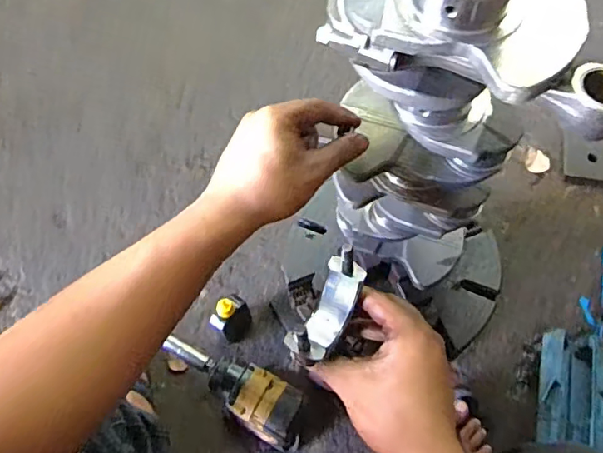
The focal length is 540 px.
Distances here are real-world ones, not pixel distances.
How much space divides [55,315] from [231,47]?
3.375 ft

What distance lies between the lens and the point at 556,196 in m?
1.036

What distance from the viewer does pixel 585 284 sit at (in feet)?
3.210

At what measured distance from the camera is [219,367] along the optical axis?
2.244 ft

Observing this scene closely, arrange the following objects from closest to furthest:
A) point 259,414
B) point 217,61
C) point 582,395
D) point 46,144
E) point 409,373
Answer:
1. point 409,373
2. point 259,414
3. point 582,395
4. point 46,144
5. point 217,61

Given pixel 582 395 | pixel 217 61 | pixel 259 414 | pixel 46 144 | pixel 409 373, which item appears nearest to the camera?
pixel 409 373

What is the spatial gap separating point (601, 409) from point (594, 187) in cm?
45.0

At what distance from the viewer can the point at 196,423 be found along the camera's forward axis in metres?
0.873

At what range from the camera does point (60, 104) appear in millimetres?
1147

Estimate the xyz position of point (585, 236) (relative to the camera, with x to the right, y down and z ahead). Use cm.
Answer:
(54.6, 1.8, 101.0)

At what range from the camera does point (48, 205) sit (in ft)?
3.420

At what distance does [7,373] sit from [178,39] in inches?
42.42

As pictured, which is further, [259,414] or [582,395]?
[582,395]

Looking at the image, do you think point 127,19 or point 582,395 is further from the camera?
point 127,19

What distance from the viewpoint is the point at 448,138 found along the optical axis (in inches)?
16.75

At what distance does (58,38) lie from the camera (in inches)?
48.25

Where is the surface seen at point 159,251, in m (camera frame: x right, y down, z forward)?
(-0.095, 0.015, 0.367)

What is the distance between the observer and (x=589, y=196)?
103.8cm

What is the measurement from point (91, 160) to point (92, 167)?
0.66 inches

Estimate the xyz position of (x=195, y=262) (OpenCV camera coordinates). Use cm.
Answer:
(-7.3, 2.4, 37.9)

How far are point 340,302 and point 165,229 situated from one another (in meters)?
0.140

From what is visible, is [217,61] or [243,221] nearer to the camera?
[243,221]

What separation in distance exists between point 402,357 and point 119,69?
1.059 m
